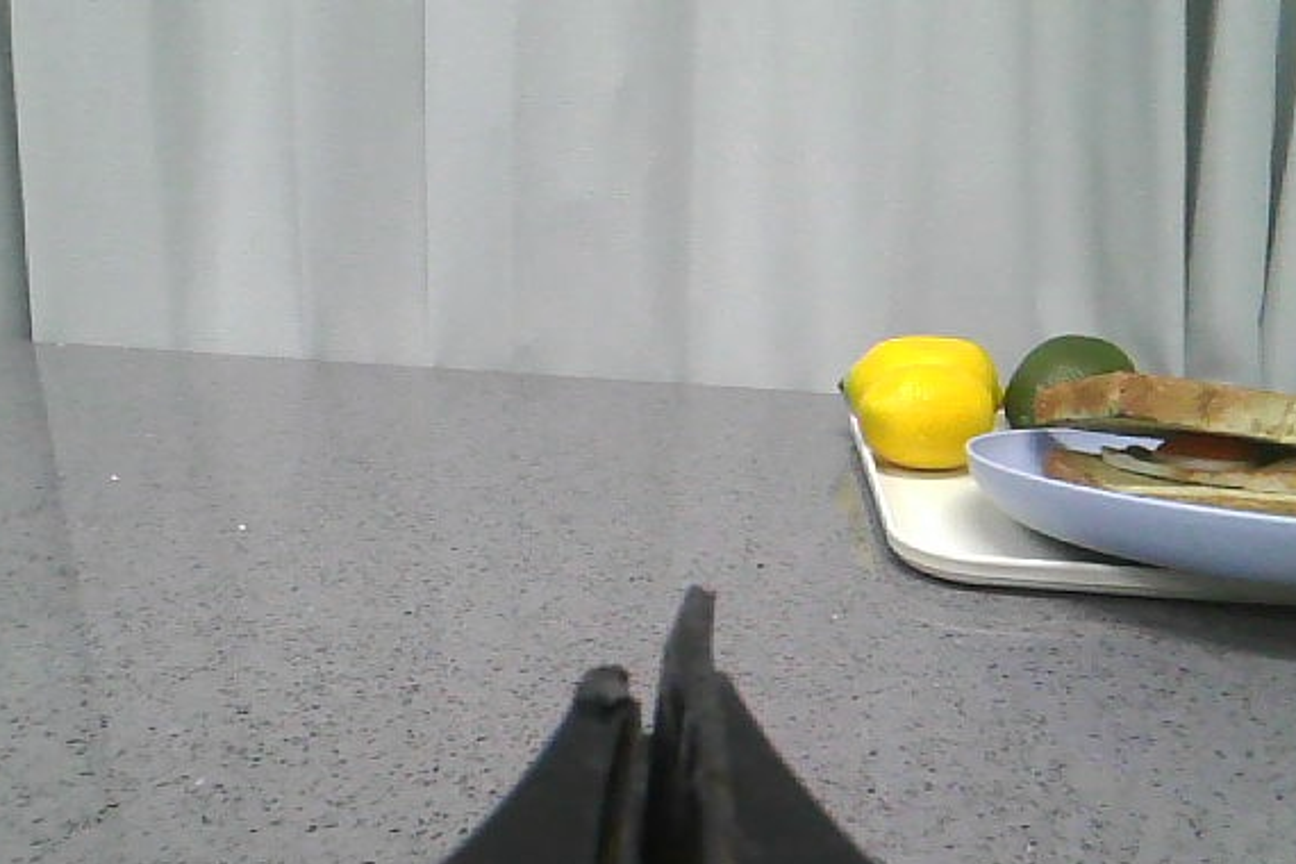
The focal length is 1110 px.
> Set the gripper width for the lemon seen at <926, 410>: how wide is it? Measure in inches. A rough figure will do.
For the lemon seen at <926, 410>, the width is 3 inches.
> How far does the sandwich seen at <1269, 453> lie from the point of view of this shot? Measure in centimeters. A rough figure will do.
The sandwich seen at <1269, 453> sits 47 centimeters from the camera.
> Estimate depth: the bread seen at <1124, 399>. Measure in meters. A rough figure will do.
Along the camera's viewing axis, the bread seen at <1124, 399> is 0.45 meters out.
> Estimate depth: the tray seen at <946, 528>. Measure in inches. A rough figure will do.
The depth of the tray seen at <946, 528> is 20 inches.
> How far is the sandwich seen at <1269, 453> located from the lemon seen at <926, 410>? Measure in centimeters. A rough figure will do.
The real-world distance between the sandwich seen at <1269, 453> and the lemon seen at <926, 410> is approximately 16 centimeters.
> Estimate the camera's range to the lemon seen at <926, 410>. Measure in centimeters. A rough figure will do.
From the viewpoint of this photo, the lemon seen at <926, 410> is 57 centimeters away.
